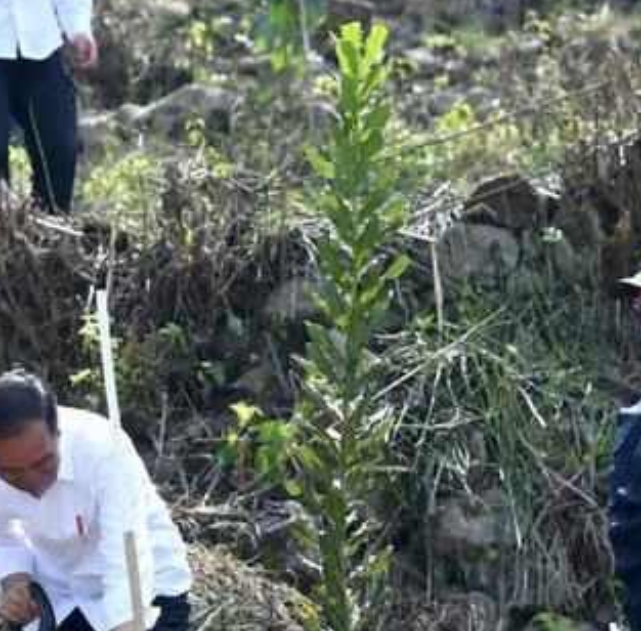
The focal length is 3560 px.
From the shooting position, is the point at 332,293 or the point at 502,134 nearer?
the point at 332,293

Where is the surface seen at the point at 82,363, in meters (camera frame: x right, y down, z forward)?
(-0.79, 0.16, 11.80)

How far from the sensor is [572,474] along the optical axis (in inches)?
442

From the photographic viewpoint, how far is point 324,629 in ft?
28.1

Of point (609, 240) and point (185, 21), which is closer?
point (609, 240)

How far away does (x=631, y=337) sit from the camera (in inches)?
465

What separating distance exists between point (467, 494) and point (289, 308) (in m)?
1.06

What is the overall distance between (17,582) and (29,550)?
0.50 ft

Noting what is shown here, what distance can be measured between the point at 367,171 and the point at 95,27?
6924 mm

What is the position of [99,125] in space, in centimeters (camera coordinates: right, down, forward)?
(-88, -76, 1422)

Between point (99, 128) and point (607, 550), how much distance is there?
3.90 metres

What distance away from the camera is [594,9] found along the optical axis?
15877 mm

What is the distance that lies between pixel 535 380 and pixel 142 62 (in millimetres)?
4265

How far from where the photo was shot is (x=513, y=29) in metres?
15.9

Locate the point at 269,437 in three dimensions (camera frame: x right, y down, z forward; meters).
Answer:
(-0.16, 0.38, 11.17)

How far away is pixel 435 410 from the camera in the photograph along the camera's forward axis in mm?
11363

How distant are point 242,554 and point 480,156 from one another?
2.16 m

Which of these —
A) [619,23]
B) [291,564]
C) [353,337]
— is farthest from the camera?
[619,23]

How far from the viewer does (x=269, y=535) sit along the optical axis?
1106 cm

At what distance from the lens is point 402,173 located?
11987 millimetres

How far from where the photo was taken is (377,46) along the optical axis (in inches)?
337

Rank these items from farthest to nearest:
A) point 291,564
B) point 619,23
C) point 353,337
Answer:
point 619,23 > point 291,564 > point 353,337

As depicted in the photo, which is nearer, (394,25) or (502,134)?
(502,134)
